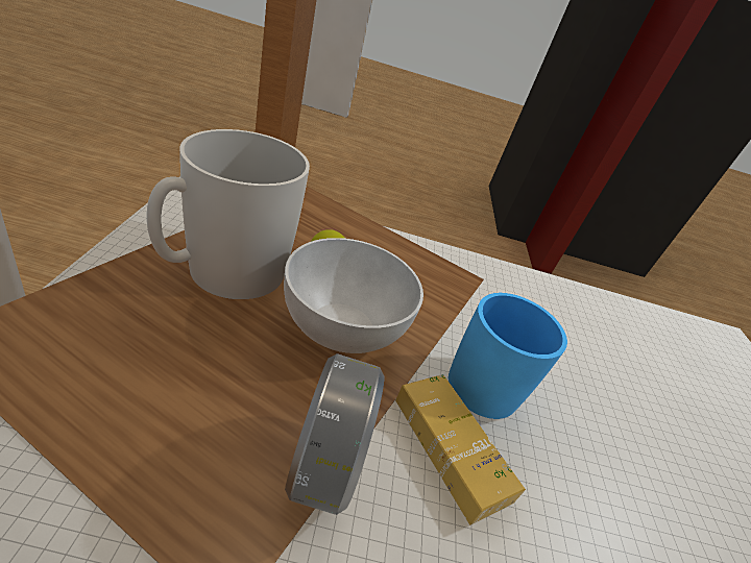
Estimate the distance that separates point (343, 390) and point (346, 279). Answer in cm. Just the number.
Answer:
19.4
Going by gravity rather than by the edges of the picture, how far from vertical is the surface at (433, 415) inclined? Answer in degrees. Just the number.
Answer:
90
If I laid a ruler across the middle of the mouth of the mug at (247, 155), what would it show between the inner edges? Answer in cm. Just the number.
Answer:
9.3
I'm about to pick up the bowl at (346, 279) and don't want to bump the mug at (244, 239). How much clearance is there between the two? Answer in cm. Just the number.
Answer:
1.1
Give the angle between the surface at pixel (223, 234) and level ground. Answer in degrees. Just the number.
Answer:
87
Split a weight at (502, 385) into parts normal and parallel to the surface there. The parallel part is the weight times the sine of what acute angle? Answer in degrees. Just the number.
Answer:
88
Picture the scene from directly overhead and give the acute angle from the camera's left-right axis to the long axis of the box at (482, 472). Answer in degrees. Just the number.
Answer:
62
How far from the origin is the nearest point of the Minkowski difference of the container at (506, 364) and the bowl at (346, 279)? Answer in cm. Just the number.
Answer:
4.0
